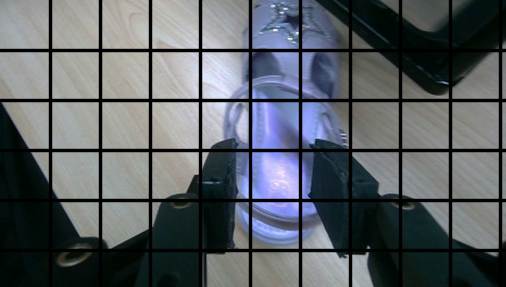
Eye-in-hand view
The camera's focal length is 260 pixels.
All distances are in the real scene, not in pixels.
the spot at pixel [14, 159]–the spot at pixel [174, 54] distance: 14.6 cm
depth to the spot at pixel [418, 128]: 18.8 cm
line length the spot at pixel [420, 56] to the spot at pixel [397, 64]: 1.5 cm
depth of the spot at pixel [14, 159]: 19.6 cm
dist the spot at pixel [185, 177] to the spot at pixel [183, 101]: 6.0 cm
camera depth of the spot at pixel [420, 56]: 19.1 cm
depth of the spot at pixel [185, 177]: 18.3 cm
